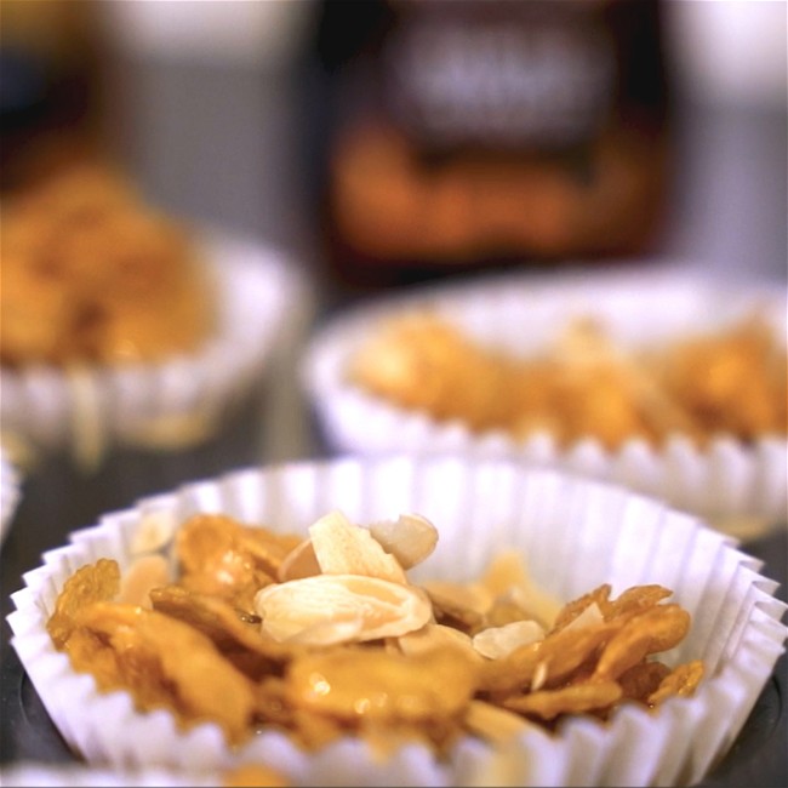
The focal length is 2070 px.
If I'm looking through this camera, how far away is the sliced almond at 341,609? Report lengths in cm. -> 18.9 centimeters
What depth would a depth sensor at the camera report for point 72,677? Report lengths in cm. -> 18.1 centimeters
Depth reading at point 238,571? Report lengths in cm. -> 20.4 centimeters
How far are point 238,571 and the sliced almond at 341,609 from each other? Report lengths in cm. -> 1.8 centimeters
Does the gap between the lens and point 110,524 exceed 10 centimeters? -> yep
Depth of point 532,487 from the viewer? Report lengths in cm. -> 23.1 centimeters
